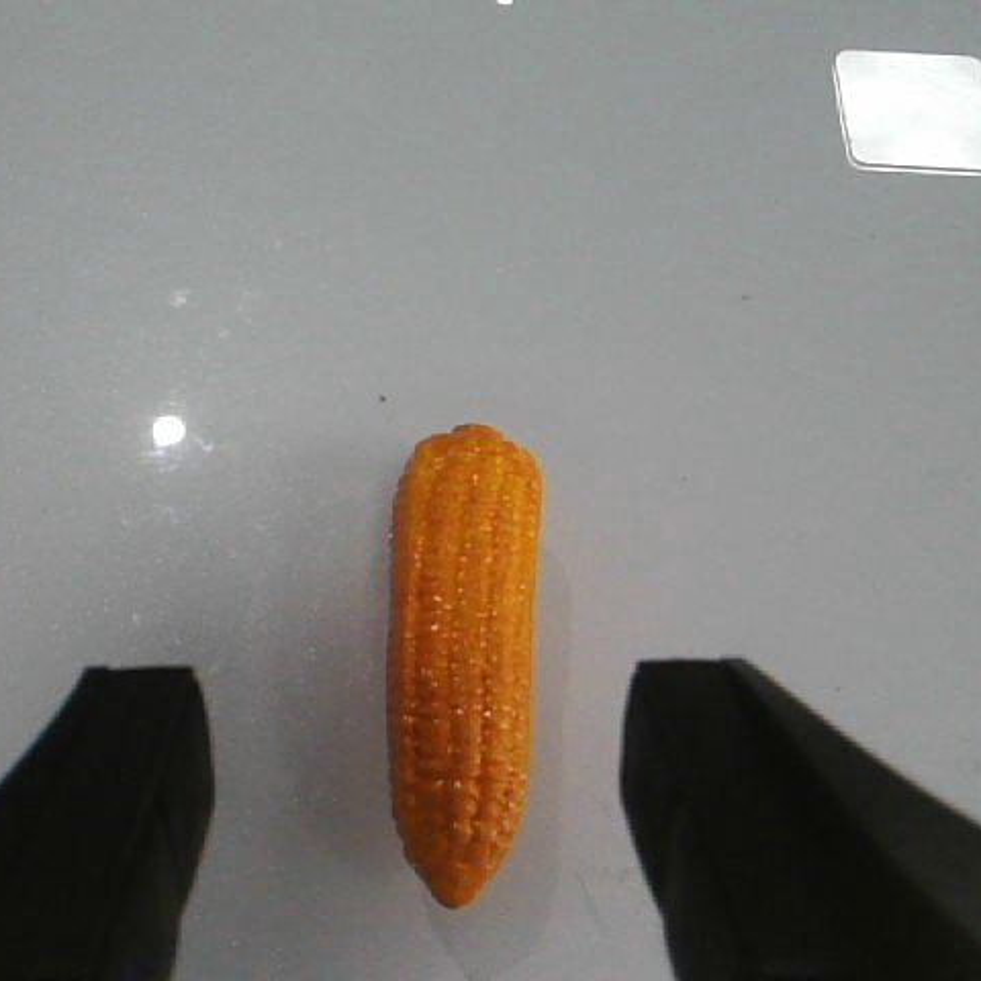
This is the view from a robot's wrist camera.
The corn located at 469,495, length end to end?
13.5 cm.

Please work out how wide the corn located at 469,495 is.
3.9 cm.

